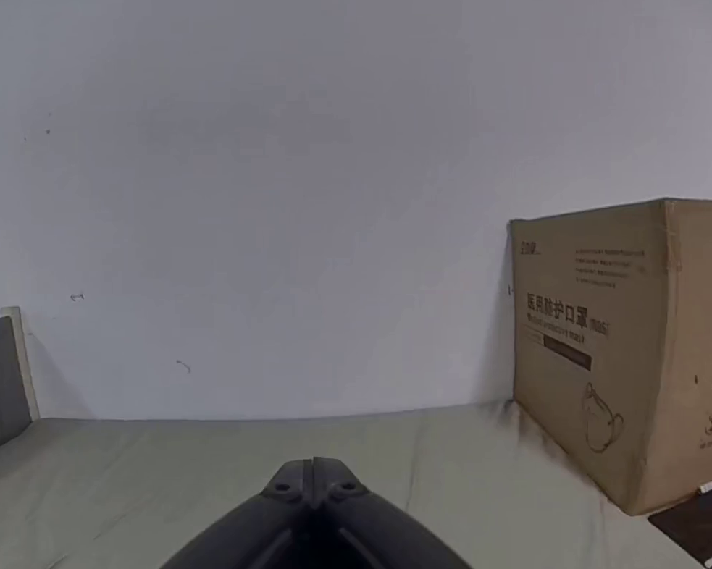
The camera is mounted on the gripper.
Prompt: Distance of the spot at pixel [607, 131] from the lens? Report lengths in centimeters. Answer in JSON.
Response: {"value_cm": 107.1}

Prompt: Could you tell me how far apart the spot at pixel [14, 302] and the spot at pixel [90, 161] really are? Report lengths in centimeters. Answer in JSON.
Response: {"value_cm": 54.5}

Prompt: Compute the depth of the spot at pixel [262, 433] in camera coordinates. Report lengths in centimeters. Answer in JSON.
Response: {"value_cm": 98.2}

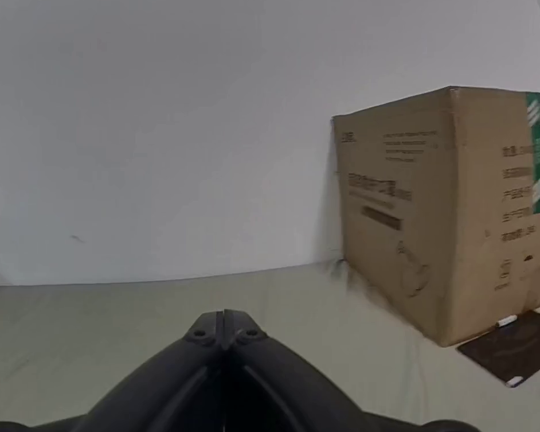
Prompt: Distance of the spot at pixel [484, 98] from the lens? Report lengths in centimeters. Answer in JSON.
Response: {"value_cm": 49.9}

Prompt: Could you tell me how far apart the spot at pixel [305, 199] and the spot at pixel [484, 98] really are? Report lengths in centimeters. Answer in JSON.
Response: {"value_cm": 70.0}

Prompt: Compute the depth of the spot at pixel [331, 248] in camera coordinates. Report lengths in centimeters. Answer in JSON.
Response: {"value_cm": 117.6}

